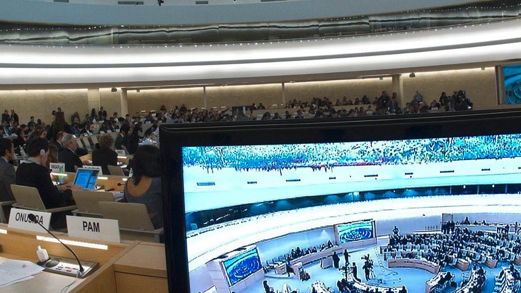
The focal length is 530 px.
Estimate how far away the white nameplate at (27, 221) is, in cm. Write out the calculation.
Edge pixels: (9, 217), (49, 223)
Actual size ≈ 23.9 cm
Size in pixels = √((49 - 9)² + (223 - 217)²) = 40 px
Depth = focal length × actual size / size in pixels = 530 × 23.9 / 40 = 316.7 cm
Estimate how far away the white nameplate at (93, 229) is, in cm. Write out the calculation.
Edge pixels: (67, 226), (119, 231)
Actual size ≈ 24.7 cm
Size in pixels = √((119 - 67)² + (231 - 226)²) = 52 px
Depth = focal length × actual size / size in pixels = 530 × 24.7 / 52 = 251.8 cm
